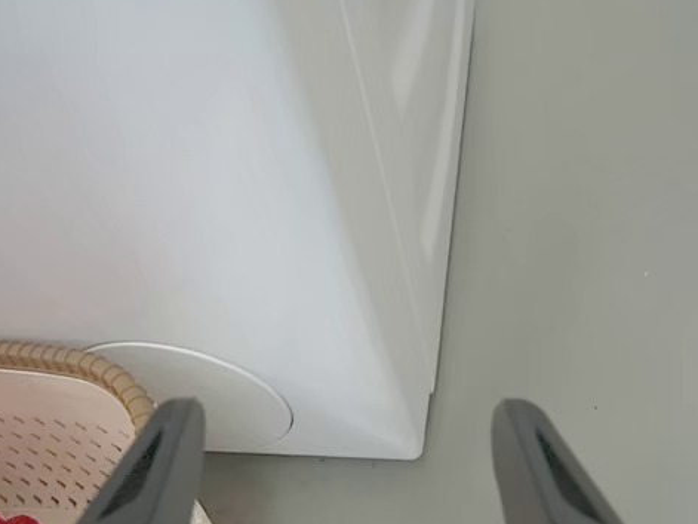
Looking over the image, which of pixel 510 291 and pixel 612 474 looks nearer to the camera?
pixel 612 474

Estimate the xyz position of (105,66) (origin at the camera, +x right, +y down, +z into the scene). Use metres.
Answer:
(-0.067, -0.053, 0.207)

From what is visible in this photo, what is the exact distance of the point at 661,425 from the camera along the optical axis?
1.286 feet

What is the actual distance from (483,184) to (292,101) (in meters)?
0.346

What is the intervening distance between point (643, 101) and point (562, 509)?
537 mm

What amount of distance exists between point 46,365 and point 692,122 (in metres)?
0.460

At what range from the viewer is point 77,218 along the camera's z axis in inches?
10.15

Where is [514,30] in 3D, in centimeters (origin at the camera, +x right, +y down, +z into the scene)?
(13.8, -19.2, 65.0)

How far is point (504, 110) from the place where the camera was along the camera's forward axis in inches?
23.04

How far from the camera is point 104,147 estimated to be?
23.0 cm

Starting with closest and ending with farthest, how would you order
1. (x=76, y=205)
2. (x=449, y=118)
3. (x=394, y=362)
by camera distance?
1. (x=76, y=205)
2. (x=394, y=362)
3. (x=449, y=118)

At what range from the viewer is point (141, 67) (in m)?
0.207

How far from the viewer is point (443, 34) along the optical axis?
454 millimetres

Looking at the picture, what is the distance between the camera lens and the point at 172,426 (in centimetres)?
9.6

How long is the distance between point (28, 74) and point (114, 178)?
0.041 metres

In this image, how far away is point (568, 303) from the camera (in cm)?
45.7
